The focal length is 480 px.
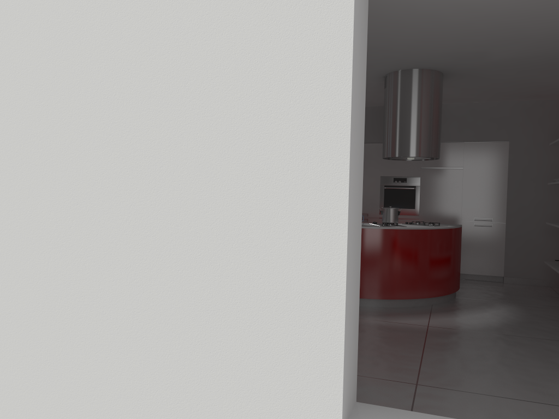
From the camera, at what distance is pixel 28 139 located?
2.38 meters

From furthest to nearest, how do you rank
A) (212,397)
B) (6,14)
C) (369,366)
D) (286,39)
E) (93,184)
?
(369,366), (6,14), (93,184), (212,397), (286,39)

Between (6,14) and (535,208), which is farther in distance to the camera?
(535,208)

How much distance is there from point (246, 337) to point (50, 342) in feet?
3.45

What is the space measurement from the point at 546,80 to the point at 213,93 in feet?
16.5

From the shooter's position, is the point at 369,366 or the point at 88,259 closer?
the point at 88,259

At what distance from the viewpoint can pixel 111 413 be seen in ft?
7.39

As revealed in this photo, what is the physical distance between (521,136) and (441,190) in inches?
51.4

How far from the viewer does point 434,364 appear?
3.54 m

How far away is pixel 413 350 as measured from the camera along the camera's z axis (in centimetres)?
384

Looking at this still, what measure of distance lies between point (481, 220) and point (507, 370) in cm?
395

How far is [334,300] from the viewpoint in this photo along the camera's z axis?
1.88 metres

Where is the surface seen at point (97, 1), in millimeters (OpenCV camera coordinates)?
(-835, -955, 2220)

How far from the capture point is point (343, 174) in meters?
1.85

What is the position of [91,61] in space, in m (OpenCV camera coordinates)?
(-0.87, -0.68, 2.24)

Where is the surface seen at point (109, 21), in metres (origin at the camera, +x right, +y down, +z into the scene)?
(-0.77, -0.85, 2.20)

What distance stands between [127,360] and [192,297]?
46 centimetres

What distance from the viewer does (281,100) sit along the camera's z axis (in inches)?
76.0

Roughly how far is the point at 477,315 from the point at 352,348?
3486mm

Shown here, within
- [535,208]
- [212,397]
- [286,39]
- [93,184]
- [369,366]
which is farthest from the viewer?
[535,208]

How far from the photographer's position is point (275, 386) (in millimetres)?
1970

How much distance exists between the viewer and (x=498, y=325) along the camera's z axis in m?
4.63
